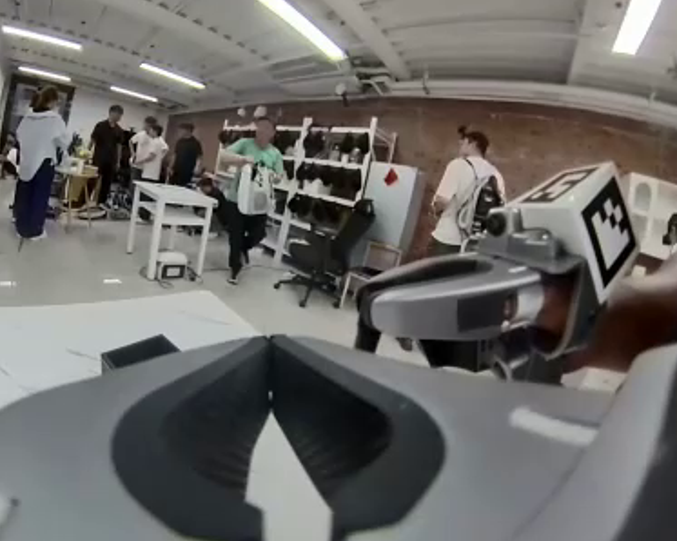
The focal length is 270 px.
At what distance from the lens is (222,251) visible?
10.976ft

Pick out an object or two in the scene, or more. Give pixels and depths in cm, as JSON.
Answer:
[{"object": "pen holder", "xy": [142, 353], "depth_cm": 28.9}]

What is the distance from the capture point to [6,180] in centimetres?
261.5

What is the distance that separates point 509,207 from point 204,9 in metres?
3.60

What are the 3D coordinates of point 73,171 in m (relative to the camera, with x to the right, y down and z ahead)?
(-2.891, -0.979, 1.969)

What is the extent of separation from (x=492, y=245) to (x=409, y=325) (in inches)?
4.04

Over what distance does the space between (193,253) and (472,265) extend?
3.19 m

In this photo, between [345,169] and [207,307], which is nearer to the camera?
[207,307]

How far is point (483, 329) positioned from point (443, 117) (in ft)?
11.78

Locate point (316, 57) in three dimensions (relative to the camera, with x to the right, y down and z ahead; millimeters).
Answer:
(-134, -2751, 2920)

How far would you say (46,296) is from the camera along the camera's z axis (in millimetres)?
1239

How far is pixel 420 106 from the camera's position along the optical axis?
10.204ft

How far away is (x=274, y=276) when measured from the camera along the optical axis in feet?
10.12

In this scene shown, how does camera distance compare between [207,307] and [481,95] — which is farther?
[481,95]

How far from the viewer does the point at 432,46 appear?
240.8cm

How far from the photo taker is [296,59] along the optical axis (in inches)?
118.81

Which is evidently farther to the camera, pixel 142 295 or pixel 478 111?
pixel 478 111

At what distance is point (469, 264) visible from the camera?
0.673 feet
